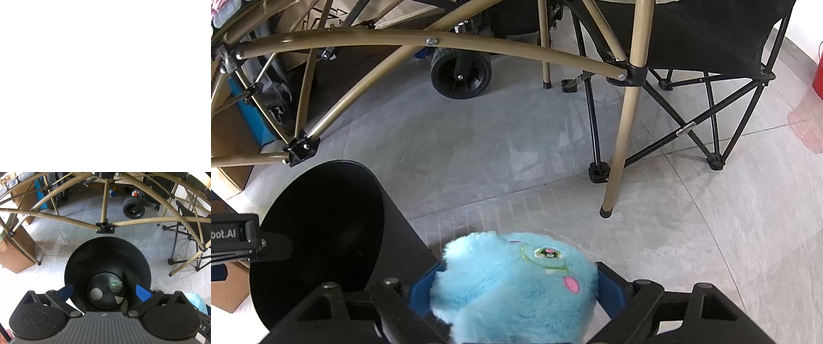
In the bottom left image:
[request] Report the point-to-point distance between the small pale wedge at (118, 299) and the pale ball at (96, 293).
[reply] 4.3 in.
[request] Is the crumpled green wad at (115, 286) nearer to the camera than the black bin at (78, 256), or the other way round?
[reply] The black bin.
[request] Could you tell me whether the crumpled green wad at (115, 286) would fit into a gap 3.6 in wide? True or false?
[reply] True.
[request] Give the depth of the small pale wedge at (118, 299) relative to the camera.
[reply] 17.0 in.
